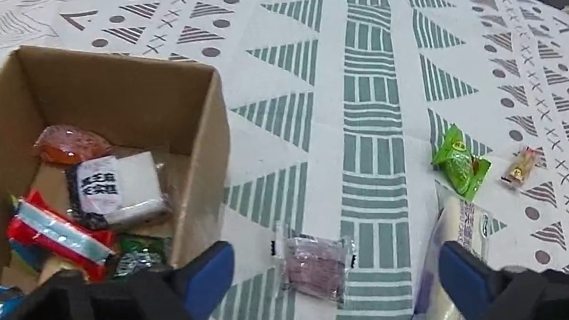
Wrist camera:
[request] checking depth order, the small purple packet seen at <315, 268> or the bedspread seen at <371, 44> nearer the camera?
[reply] The small purple packet.
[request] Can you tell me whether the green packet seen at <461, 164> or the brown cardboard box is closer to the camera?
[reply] The brown cardboard box.
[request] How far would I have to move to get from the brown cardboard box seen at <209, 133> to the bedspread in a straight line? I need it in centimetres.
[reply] Approximately 27.4 centimeters.
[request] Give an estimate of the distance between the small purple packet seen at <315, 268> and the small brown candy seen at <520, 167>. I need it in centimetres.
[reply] Approximately 23.0 centimeters.
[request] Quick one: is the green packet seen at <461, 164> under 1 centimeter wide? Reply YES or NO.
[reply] NO.
